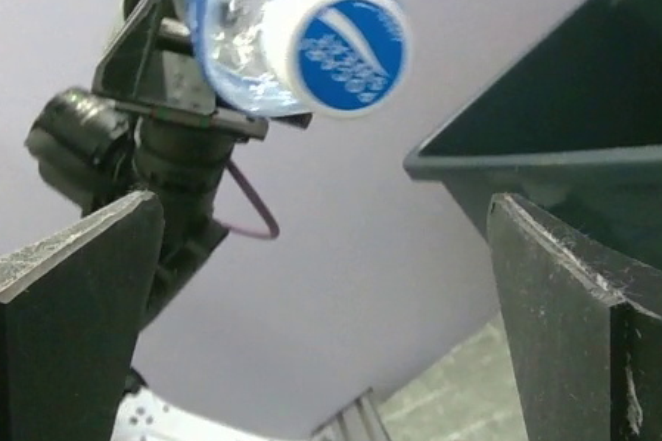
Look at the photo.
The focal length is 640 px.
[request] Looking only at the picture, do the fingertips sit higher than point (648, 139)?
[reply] No
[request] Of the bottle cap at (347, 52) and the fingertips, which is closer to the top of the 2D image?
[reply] The bottle cap at (347, 52)
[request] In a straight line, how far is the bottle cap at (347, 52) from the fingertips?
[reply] Approx. 38 mm
